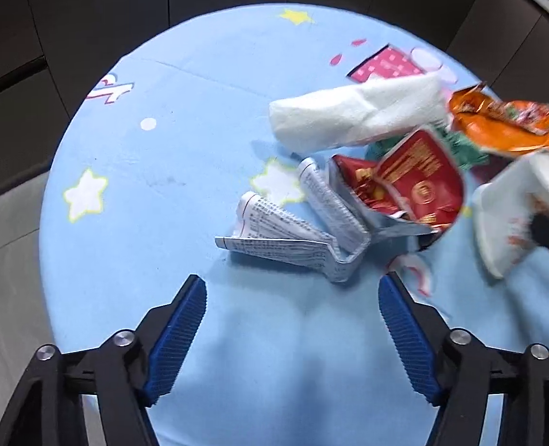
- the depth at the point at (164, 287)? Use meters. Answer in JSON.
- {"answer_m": 0.158}
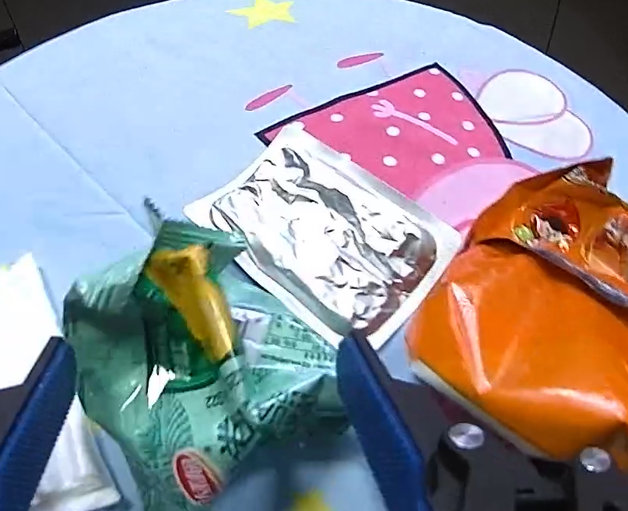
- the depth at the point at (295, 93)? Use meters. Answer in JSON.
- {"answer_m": 0.255}
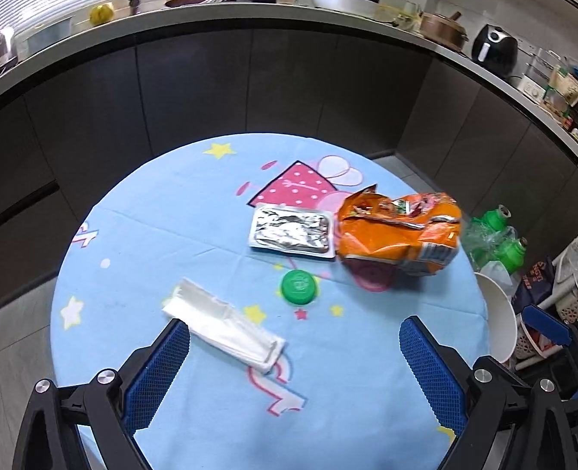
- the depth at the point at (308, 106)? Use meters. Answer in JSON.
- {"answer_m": 0.950}
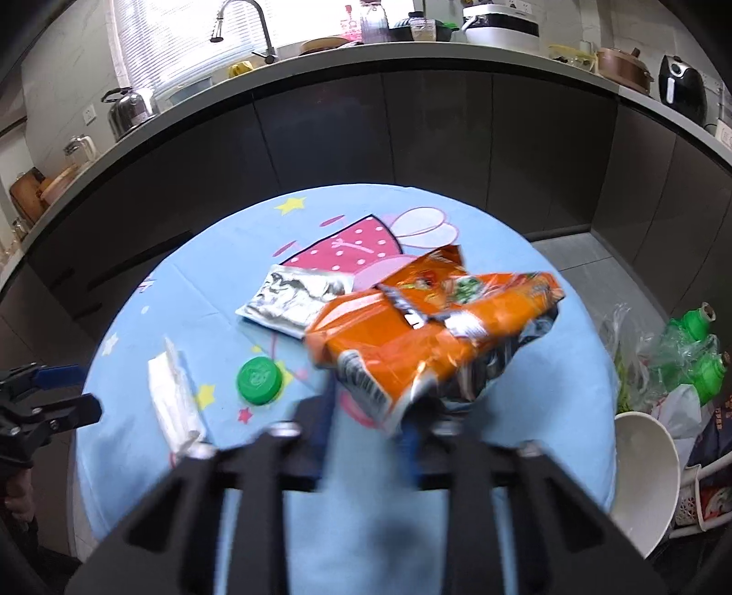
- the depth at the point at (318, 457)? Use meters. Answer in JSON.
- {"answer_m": 0.070}
